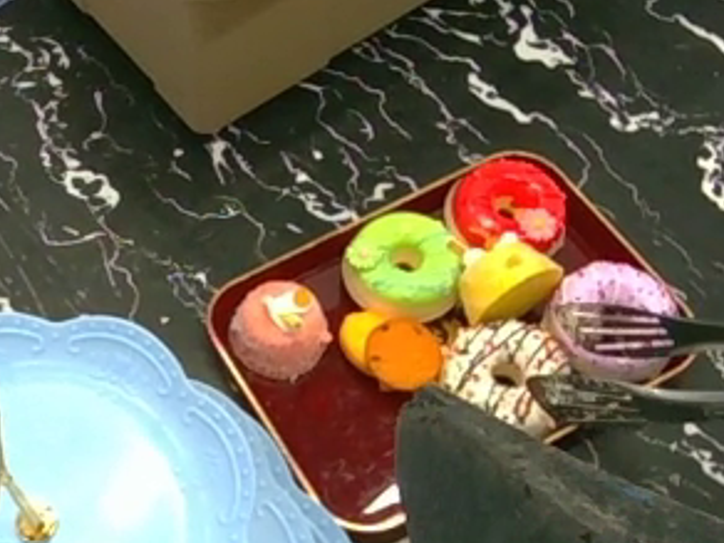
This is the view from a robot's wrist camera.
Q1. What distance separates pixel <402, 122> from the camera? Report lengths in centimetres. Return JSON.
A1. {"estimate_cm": 73.3}

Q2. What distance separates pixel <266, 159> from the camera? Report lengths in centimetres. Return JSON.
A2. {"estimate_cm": 70.8}

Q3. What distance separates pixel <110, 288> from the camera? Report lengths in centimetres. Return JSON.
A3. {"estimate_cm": 64.7}

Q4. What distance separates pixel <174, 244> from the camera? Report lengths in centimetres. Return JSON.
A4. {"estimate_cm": 66.9}

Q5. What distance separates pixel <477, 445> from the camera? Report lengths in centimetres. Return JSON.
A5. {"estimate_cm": 12.7}

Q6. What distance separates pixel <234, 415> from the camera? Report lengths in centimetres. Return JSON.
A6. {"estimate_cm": 40.5}

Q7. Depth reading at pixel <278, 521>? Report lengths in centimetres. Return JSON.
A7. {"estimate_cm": 39.7}

